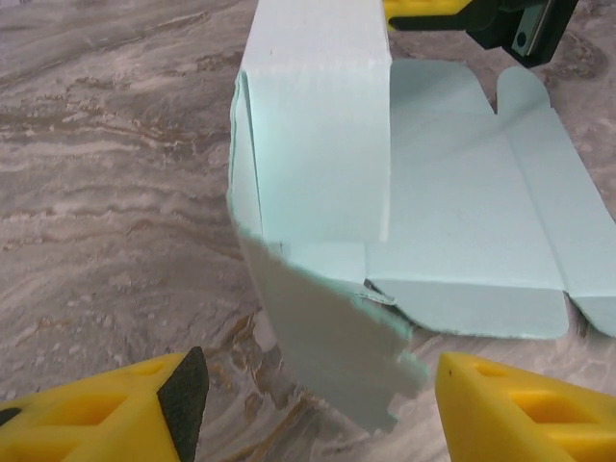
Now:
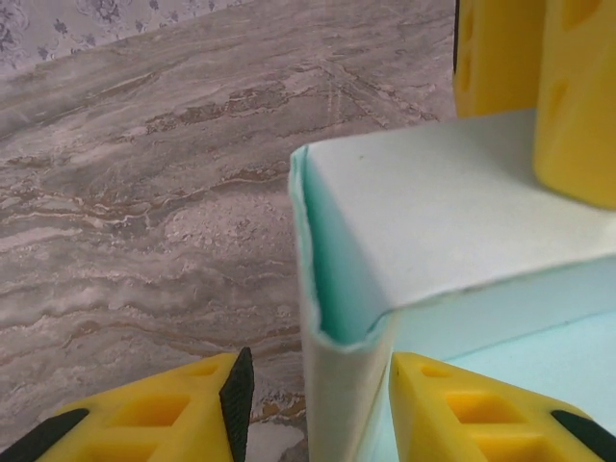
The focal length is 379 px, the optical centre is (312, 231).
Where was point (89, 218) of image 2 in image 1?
[146, 138]
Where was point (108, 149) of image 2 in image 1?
[162, 81]
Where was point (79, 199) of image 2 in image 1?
[137, 121]
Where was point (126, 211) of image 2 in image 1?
[176, 137]
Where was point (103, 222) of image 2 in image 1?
[157, 144]
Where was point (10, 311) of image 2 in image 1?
[84, 203]
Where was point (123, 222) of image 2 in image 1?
[174, 146]
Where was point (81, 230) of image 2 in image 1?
[139, 147]
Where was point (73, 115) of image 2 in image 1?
[132, 45]
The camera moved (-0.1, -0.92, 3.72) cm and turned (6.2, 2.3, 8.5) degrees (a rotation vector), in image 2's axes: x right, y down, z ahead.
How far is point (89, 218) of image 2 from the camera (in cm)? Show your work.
Same point in image 1: (146, 138)
Lens distortion: small
Corrected for the turn = (146, 138) rotated by (-6.2, -2.3, -8.5) degrees = (122, 206)
Shift in x = 122 − 89 = 33 px
Pixels from centre = 122 − 312 = -190 px
Depth = (focal length × move right − pixels from centre × move ahead) ÷ shift = (379 × (-0.1) − (-190) × 3.72) ÷ 33 = (-37.9 − (-706.8)) ÷ 33 = 668.9 ÷ 33 = 20.3 cm
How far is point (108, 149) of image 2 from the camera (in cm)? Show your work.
Same point in image 1: (162, 81)
Lens distortion: small
Corrected for the turn = (162, 81) rotated by (-6.2, -2.3, -8.5) degrees = (132, 149)
Shift in x = 132 − 108 = 24 px
Pixels from centre = 132 − 312 = -180 px
Depth = (focal length × move right − pixels from centre × move ahead) ÷ shift = (379 × (-0.1) − (-180) × 3.72) ÷ 24 = (-37.9 − (-669.6)) ÷ 24 = 631.7 ÷ 24 = 26.3 cm
